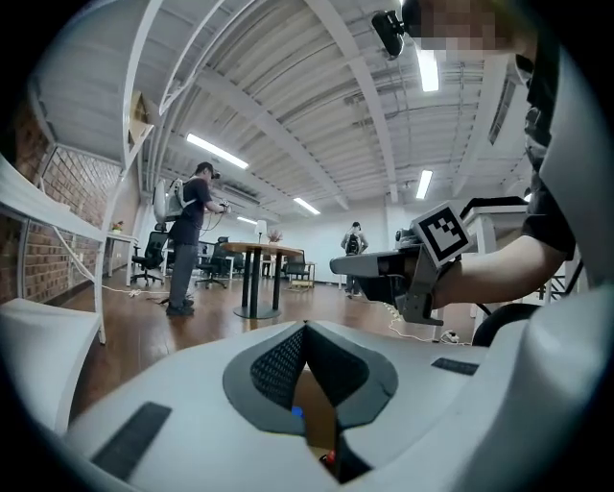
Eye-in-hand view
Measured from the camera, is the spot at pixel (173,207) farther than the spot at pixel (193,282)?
No
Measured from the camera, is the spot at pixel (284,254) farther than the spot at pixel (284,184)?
No
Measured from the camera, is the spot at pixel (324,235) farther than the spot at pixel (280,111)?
Yes
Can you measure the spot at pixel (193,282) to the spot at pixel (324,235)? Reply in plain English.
The 3D distance between the spot at pixel (193,282) and the spot at pixel (324,235) comes to 4.10 meters.
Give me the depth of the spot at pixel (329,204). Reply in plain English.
The z-distance from the camera to the spot at pixel (329,204) is 5.09 meters.
